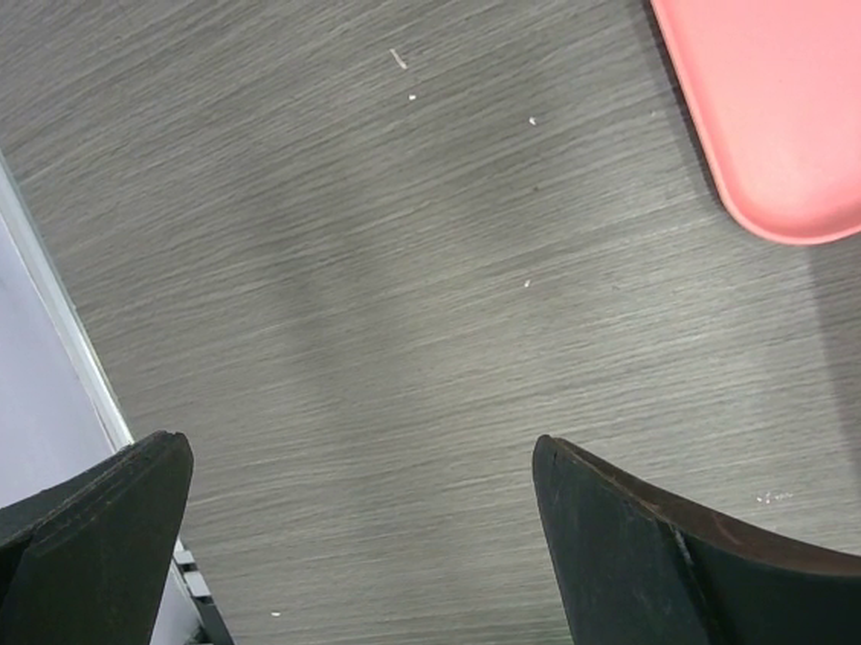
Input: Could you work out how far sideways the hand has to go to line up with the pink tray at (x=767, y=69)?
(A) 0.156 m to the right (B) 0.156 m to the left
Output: (A) 0.156 m to the right
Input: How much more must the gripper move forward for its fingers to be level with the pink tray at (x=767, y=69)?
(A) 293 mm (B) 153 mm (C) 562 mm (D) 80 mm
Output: (B) 153 mm
